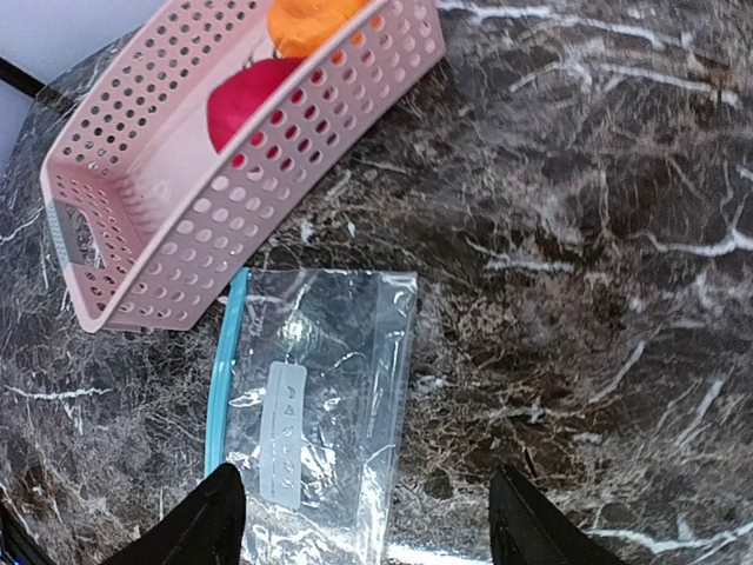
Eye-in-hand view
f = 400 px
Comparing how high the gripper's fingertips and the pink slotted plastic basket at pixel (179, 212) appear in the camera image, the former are lower.
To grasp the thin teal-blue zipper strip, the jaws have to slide left.
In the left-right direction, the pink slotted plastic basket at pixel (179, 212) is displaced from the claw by 4 inches to the left.
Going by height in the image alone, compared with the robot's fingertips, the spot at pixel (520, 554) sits lower.
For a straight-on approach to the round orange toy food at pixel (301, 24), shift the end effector 2 inches to the left and 6 inches up.
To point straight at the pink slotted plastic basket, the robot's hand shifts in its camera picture up.
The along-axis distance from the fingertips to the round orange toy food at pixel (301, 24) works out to 8 inches.
